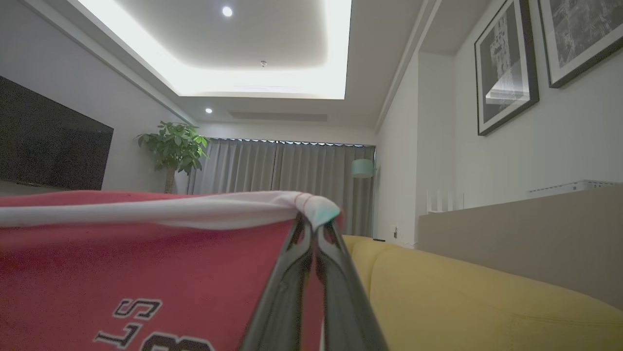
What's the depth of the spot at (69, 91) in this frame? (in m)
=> 2.040 meters
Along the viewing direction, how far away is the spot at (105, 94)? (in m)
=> 2.385 meters
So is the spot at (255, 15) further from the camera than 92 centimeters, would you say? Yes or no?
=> Yes
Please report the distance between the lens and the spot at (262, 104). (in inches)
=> 129.1 inches
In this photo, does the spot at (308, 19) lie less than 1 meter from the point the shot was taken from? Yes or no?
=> No
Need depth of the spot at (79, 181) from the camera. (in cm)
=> 212.2 centimeters
